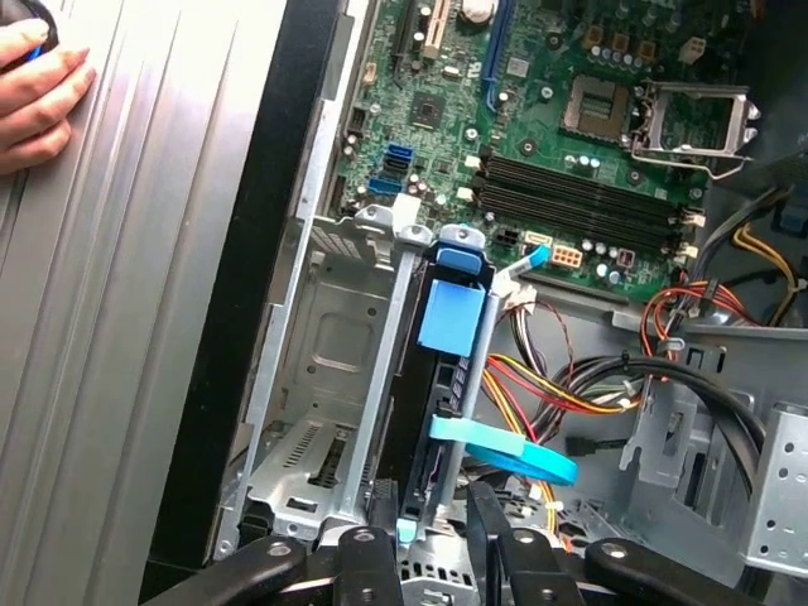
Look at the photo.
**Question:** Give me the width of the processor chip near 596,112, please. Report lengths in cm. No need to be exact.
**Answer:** Maybe 4 cm.

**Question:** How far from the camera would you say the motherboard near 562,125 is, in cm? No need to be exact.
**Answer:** Approximately 33 cm.

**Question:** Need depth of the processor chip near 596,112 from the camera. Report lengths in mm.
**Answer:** 335 mm or so.

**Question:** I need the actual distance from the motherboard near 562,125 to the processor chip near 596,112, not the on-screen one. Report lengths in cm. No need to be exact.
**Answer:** approx 3 cm

